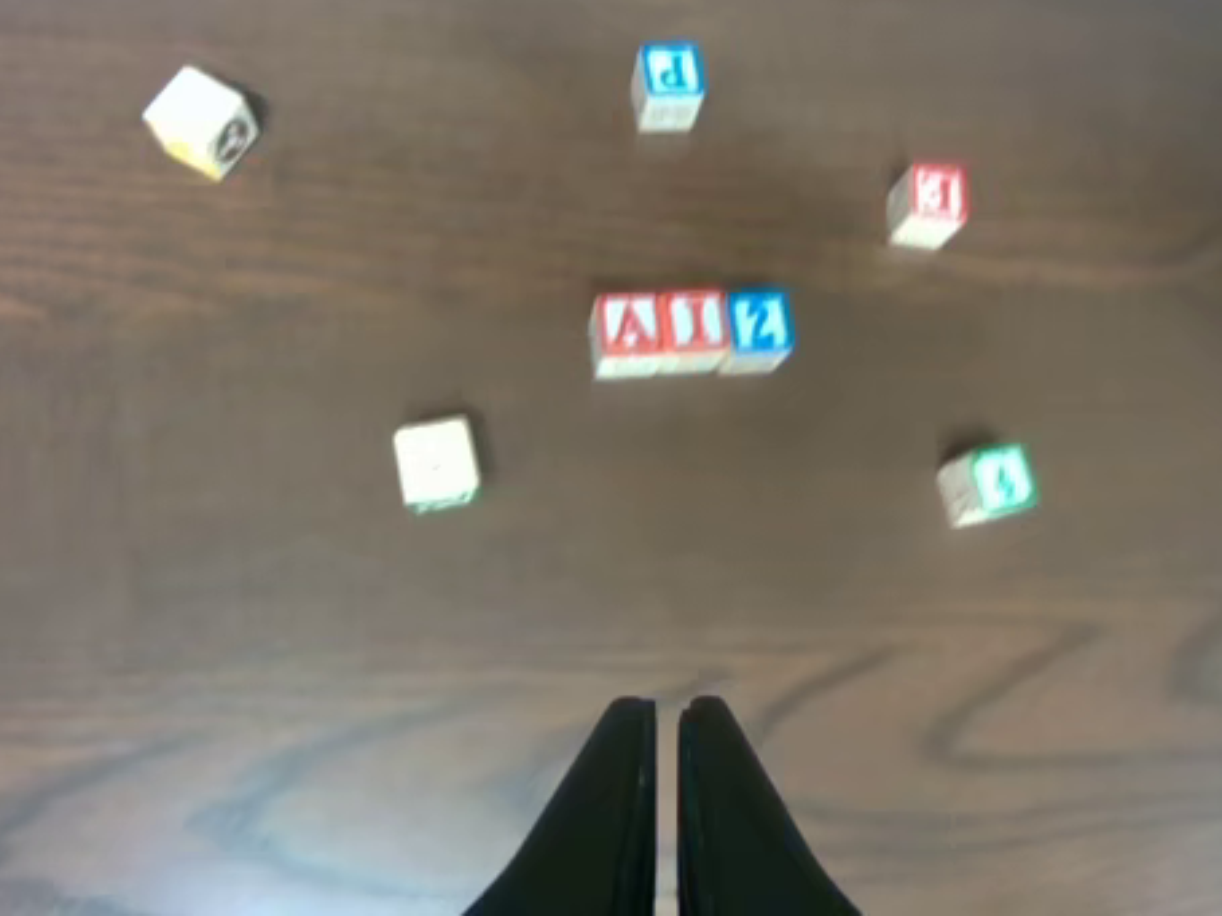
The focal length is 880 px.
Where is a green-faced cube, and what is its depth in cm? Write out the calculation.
Position in the image: (431, 444)
Endpoints: (429, 424), (445, 505)
Size in pixels = sqrt((445 - 429)**2 + (505 - 424)**2) = 83 px
Physical size ~ 3.5 cm
Distance = focal length * physical size / size in pixels = 880 * 3.5 / 83 = 37.1 cm
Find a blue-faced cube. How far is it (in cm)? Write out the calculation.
Position in the image: (758, 312)
Endpoints: (757, 291), (757, 372)
Size in pixels = 372 - 291 = 81 px
Physical size ~ 3.8 cm
Distance = focal length * physical size / size in pixels = 880 * 3.8 / 81 = 41.3 cm
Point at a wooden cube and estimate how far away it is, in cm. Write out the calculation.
Position in the image: (927, 200)
Endpoints: (927, 165), (927, 248)
Size in pixels = 248 - 165 = 83 px
Physical size ~ 4.3 cm
Distance = focal length * physical size / size in pixels = 880 * 4.3 / 83 = 45.6 cm
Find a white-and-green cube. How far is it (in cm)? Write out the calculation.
Position in the image: (987, 482)
Endpoints: (944, 495), (1030, 472)
Size in pixels = sqrt((1030 - 944)**2 + (495 - 472)**2) = 89 px
Physical size ~ 4.1 cm
Distance = focal length * physical size / size in pixels = 880 * 4.1 / 89 = 40.5 cm
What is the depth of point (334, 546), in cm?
37.6
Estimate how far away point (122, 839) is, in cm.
33.4
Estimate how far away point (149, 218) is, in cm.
39.6
